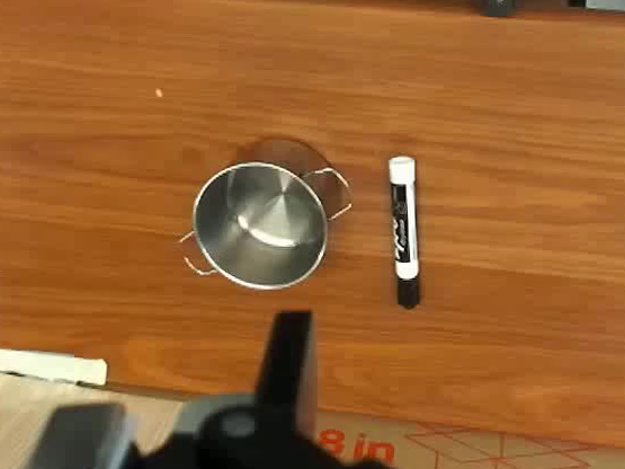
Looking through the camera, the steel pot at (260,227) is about 25.6 inches away.
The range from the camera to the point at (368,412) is 27.7 inches.
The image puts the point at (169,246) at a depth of 26.9 inches.
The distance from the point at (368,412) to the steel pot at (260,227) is 7.4 inches.
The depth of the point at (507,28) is 21.6 inches.
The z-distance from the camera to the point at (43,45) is 25.1 inches.
